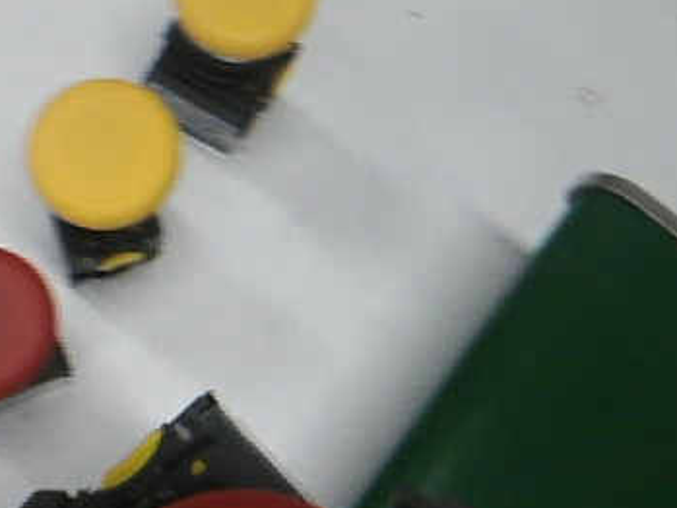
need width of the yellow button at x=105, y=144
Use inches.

1.4 inches

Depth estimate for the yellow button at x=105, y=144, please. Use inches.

9.3 inches

